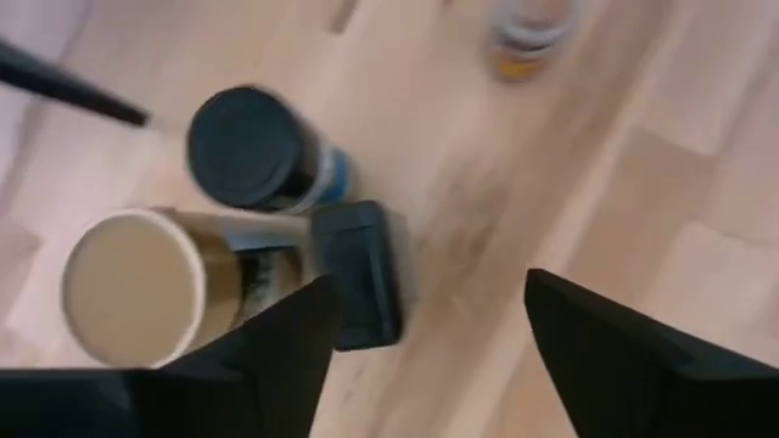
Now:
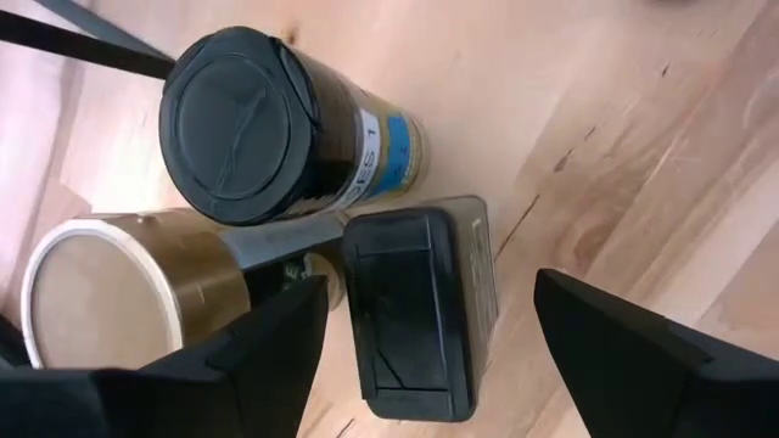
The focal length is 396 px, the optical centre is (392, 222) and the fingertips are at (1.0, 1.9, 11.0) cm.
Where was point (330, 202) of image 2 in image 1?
[295, 204]
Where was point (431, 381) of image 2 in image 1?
[372, 317]
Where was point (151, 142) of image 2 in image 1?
[115, 175]
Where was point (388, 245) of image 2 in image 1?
[342, 225]
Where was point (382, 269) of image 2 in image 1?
[336, 243]
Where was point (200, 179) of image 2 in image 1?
[214, 177]
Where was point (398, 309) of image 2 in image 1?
[347, 270]
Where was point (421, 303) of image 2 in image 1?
[362, 264]
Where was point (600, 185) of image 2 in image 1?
[481, 202]
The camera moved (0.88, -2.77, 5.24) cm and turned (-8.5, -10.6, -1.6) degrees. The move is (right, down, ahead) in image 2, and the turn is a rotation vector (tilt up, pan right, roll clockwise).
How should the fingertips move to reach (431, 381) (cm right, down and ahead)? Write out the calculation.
In image 1: (372, 317)
Lens distortion: small
Without the rotation = (372, 317) rotated by (8.5, 10.6, 1.6) degrees = (444, 257)
Parallax in y = 257 - 381 = -124 px
Pixels from centre = 257 - 222 = 35 px
Depth = (focal length * move down - pixels from centre * move ahead) / parallax = (396 * (-2.77) - 35 * 5.24) / (-124) = (-1096.92 - 183.4) / (-124) = -1280.32 / (-124) = 10.3 cm
Right of the camera = (x - centre x) * depth / focal length = (431 - 392) * 10.3 / 396 = 1.0 cm
Down from the camera = (y - centre y) * depth / focal length = (381 - 222) * 10.3 / 396 = 4.1 cm
Offset = (right, down, depth) - fingertips = (1.0, 4.1, 10.3) - (1.0, 1.9, 11.0) = (0.0, 2.2, -0.7) cm
Between the fingers? no
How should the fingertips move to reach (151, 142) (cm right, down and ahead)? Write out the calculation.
In image 1: (115, 175)
Lens distortion: small
Without the rotation = (115, 175) rotated by (8.5, 10.6, 1.6) degrees = (209, 116)
Parallax in x = 209 - 151 = 58 px
Pixels from centre = 209 - 392 = -183 px
Depth = (focal length * move right - pixels from centre * move ahead) / parallax = (396 * 0.88 - (-183) * 5.24) / 58 = (348.48 - (-958.92)) / 58 = 1307.4 / 58 = 22.5 cm
Right of the camera = (x - centre x) * depth / focal length = (151 - 392) * 22.5 / 396 = -13.7 cm
Down from the camera = (y - centre y) * depth / focal length = (142 - 222) * 22.5 / 396 = -4.5 cm
Offset = (right, down, depth) - fingertips = (-13.7, -4.5, 22.5) - (1.0, 1.9, 11.0) = (-14.7, -6.4, 11.5) cm
Between the fingers? no
